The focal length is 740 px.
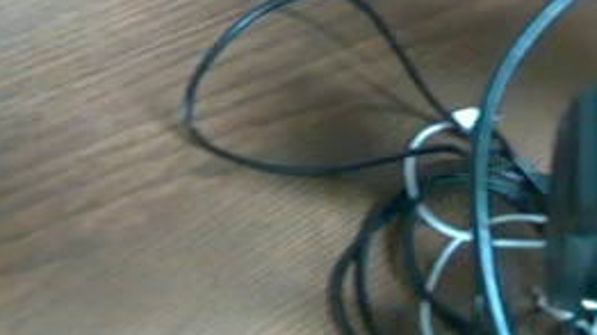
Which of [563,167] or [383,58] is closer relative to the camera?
[563,167]

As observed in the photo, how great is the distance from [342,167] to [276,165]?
0.126 ft

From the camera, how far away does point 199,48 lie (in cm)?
44.3

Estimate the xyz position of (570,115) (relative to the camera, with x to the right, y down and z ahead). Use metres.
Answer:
(0.072, -0.014, 0.194)

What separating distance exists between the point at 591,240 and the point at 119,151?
284 millimetres

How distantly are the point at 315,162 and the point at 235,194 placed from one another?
5.1 cm

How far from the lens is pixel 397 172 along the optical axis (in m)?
0.434

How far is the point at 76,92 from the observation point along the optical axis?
0.417m

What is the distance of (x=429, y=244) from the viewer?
0.417 metres

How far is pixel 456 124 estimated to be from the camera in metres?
0.450

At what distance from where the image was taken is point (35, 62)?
419 mm

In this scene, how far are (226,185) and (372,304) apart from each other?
10.2 cm

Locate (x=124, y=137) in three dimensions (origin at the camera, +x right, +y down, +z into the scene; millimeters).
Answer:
(-95, -16, 410)

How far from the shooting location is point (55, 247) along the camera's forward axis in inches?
14.88

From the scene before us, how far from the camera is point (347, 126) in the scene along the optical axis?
44.0cm

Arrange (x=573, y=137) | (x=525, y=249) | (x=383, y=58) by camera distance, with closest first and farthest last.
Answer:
(x=573, y=137)
(x=525, y=249)
(x=383, y=58)

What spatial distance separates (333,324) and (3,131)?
0.203 meters

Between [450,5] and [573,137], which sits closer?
[573,137]

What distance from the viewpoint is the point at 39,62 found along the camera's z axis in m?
0.420

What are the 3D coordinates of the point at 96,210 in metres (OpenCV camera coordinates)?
(-0.104, 0.023, 0.390)

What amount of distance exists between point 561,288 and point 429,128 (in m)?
0.258

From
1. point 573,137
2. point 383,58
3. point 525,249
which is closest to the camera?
point 573,137

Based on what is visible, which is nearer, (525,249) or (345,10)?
(525,249)
